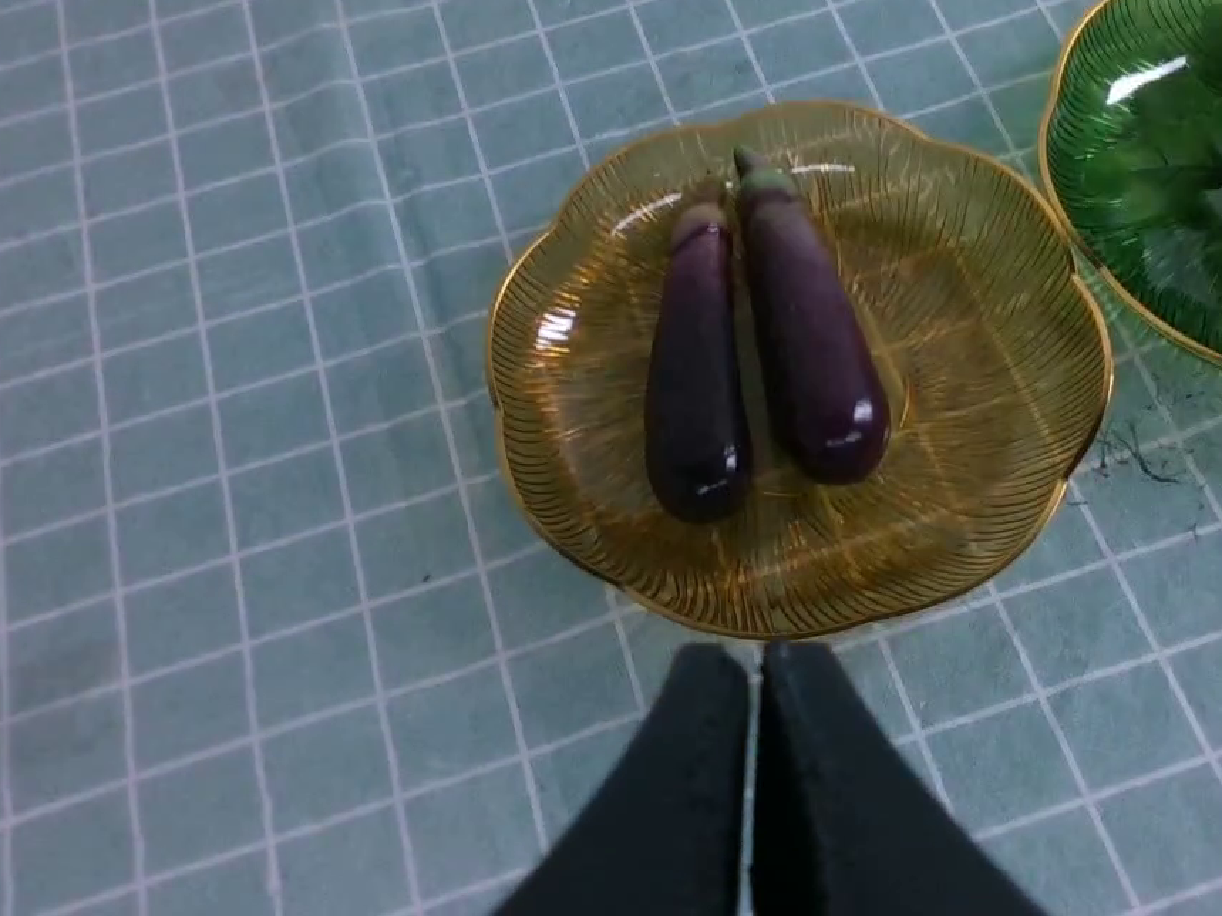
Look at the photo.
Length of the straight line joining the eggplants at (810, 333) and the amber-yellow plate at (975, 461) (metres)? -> about 0.086 metres
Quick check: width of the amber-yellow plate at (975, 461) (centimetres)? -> about 24.6 centimetres
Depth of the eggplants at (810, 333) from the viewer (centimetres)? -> about 50.4 centimetres
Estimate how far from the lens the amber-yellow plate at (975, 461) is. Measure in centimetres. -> about 52.0 centimetres
